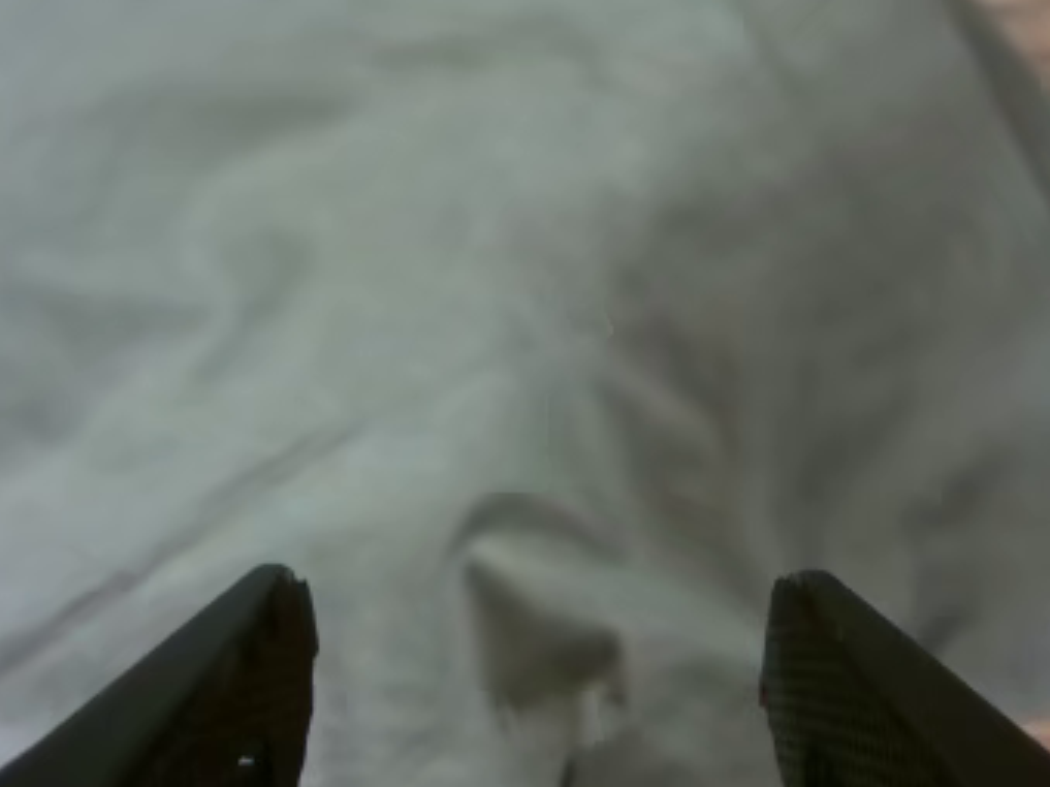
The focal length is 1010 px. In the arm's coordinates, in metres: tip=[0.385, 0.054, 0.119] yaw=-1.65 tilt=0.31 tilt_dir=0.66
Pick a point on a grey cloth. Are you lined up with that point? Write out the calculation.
Grey cloth: at (314, 144)
Going straight down, the gripper lands at: (664, 300)
Gap right in the image ≈ -0.081 m
Gap up in the image ≈ 0.032 m
Image right, in the arm's axes = (cos(yaw), sin(yaw)) = (cos(-1.65), sin(-1.65)) = (-0.079, -0.997)
Image up, in the arm's axes = (-sin(yaw), cos(yaw)) = (0.997, -0.079)
Move = gap right × image right + gap up × image up = -0.081 × (-0.079, -0.997) + 0.032 × (0.997, -0.079) = (0.038, 0.078) m
Target = tip + move = (0.385, 0.054) + (0.038, 0.078) = (0.423, 0.132) m
Distance to move = √(0.038² + 0.078²) = 0.087 m
Lined up (within 0.02 m)? 0.087 ≥ 0.02, so no
